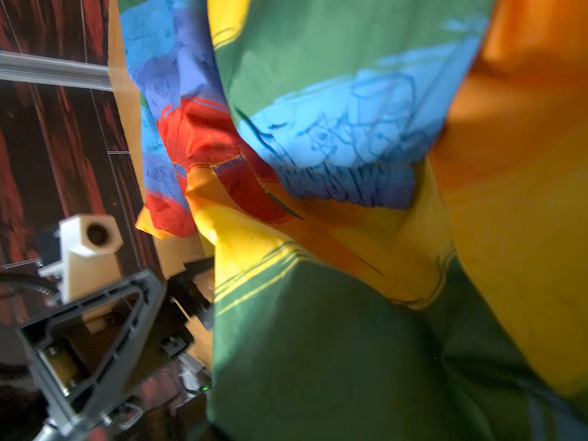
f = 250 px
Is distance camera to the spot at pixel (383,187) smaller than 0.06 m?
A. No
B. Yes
A. No
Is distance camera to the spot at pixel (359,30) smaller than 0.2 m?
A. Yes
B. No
A. Yes
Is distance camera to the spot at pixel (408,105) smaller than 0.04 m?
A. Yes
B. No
B. No
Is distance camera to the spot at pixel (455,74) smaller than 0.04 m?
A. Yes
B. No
B. No
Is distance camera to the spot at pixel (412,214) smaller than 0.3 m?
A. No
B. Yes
B. Yes
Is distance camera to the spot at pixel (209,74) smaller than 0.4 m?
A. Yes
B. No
A. Yes
